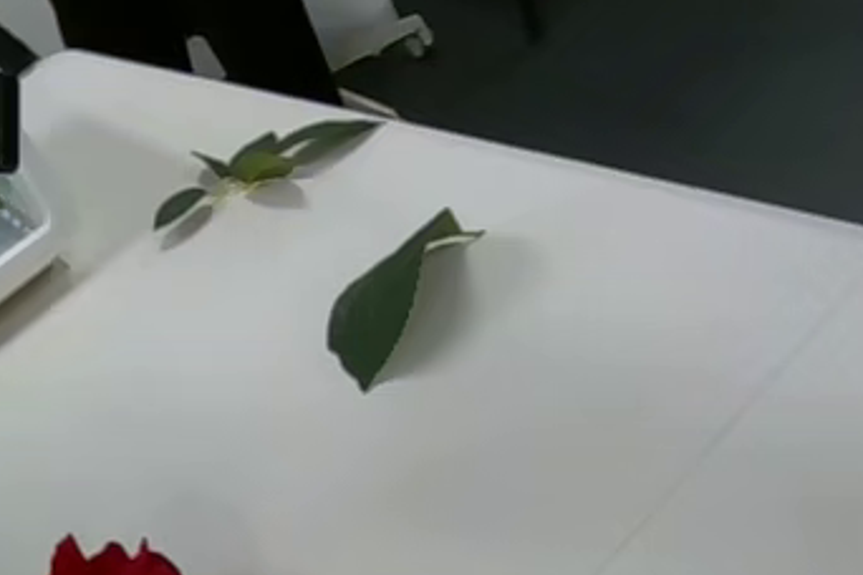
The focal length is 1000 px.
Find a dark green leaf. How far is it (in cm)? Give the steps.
Pixel: (364, 326)
Endpoints: (341, 362), (448, 210)
Apparent size = √((448 - 341)² + (362 - 210)²) = 186 px
True size ≈ 9.2 cm
Distance = focal length × true size / apparent size = 1000 × 9.2 / 186 = 49.5 cm
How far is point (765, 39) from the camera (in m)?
1.842
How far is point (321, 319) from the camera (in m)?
0.528
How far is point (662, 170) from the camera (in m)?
1.702
